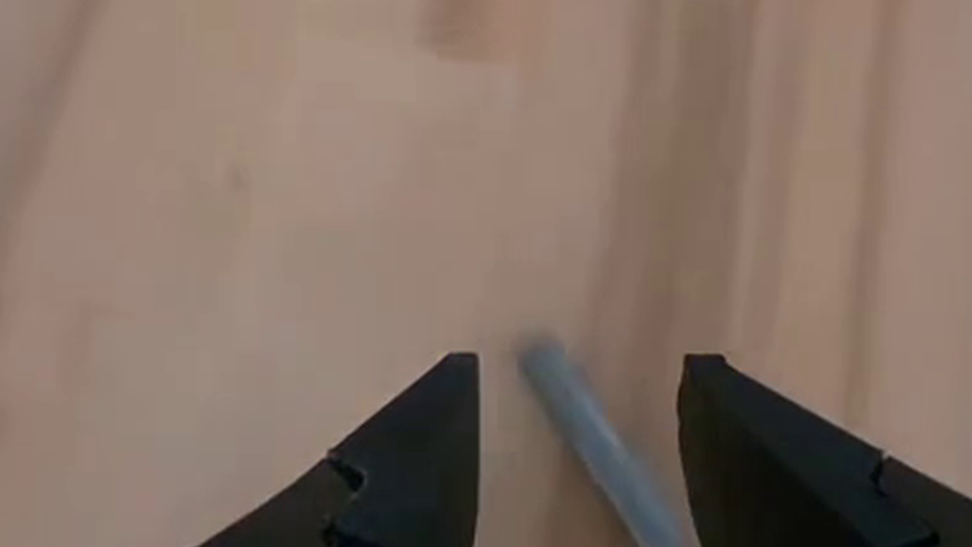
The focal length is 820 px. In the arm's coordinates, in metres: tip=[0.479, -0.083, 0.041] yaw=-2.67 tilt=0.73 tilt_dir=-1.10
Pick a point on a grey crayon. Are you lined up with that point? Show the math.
Grey crayon: at (624, 498)
Going straight down, the gripper lands at: (569, 430)
Offset right in the image ≈ 0.009 m
Offset up in the image ≈ -0.011 m
Image right, in the arm's axes = (cos(yaw), sin(yaw)) = (cos(-2.67), sin(-2.67)) = (-0.891, -0.454)
Image up, in the arm's axes = (-sin(yaw), cos(yaw)) = (0.454, -0.891)
Move = offset right · image right + offset up · image up = 0.009 · (-0.891, -0.454) + (-0.011) · (0.454, -0.891) = (-0.013, 0.006) m
Goal = tip + move = (0.479, -0.083) + (-0.013, 0.006) = (0.466, -0.077) m
Length of the move = √((-0.013)² + 0.006²) = 0.014 m
Lined up (within 0.02 m)? 0.014 < 0.02, so yes
